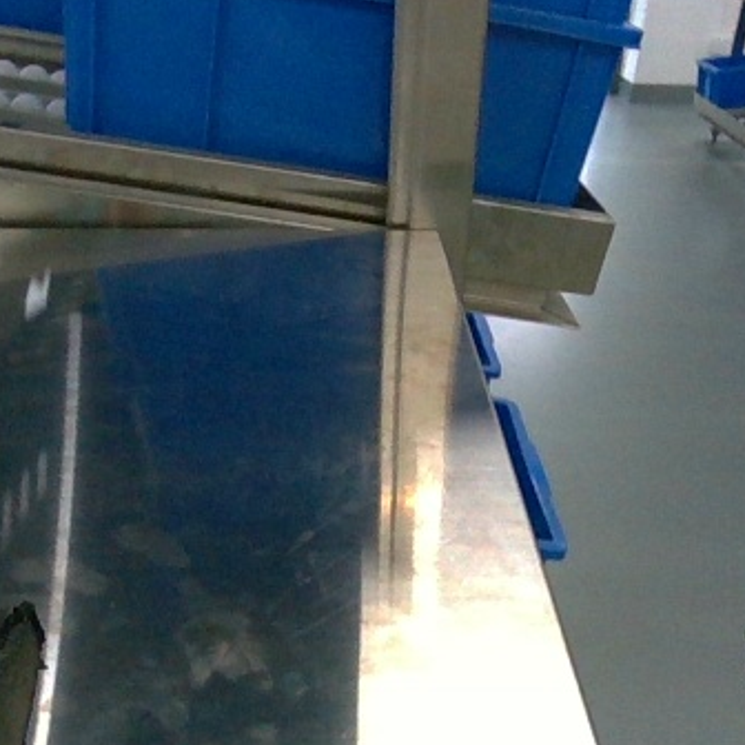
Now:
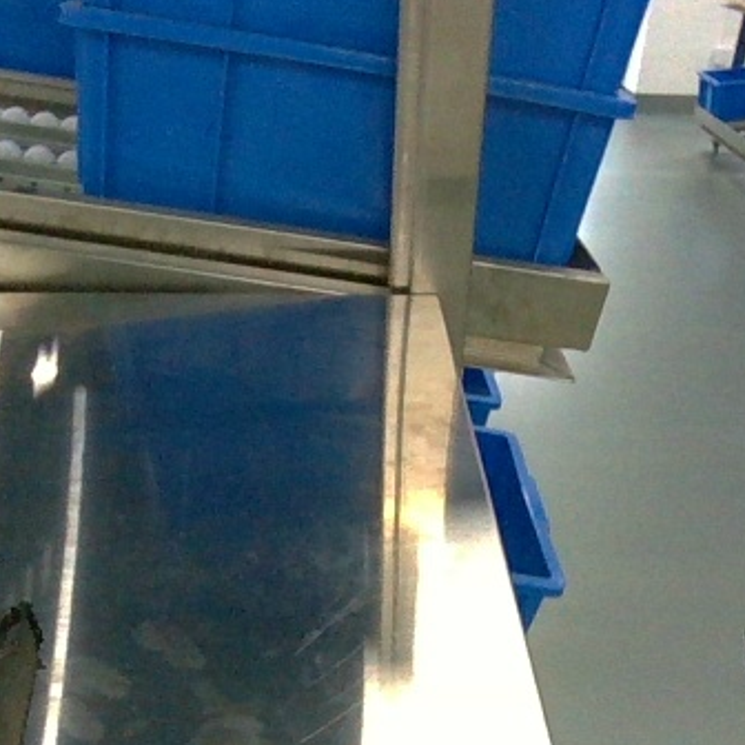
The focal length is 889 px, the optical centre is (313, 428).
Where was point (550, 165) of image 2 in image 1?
[554, 99]
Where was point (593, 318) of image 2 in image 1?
[597, 261]
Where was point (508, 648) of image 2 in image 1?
[519, 547]
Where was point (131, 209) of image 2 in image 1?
[120, 144]
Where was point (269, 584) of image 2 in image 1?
[260, 489]
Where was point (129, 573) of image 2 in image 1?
[111, 479]
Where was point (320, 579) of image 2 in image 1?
[314, 485]
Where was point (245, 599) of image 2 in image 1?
[234, 503]
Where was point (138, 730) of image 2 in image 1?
[116, 625]
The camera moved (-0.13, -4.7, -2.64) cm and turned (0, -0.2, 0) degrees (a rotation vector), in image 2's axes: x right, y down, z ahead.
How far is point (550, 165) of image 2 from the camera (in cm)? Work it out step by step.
Match in image 1: (554, 99)
Lens distortion: small
Without the rotation = (554, 99) rotated by (0, 0.2, 0) degrees = (557, 99)
Parallax in y = 99 − 165 = -66 px
Pixels from centre = 99 − 428 = -329 px
Depth = (focal length × move down − pixels from centre × move ahead) ÷ parallax = (889 × (-4.7) − (-329) × (-2.64)) ÷ (-66) = (-4178.3 − 868.56) ÷ (-66) = -5046.86 ÷ (-66) = 76.5 cm
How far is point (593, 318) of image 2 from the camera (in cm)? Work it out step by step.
Match in image 1: (597, 261)
Lens distortion: small
Without the rotation = (597, 261) rotated by (0, 0.2, 0) degrees = (600, 261)
Parallax in y = 261 − 318 = -57 px
Pixels from centre = 261 − 428 = -167 px
Depth = (focal length × move down − pixels from centre × move ahead) ÷ parallax = (889 × (-4.7) − (-167) × (-2.64)) ÷ (-57) = (-4178.3 − 440.88) ÷ (-57) = -4619.18 ÷ (-57) = 81.0 cm
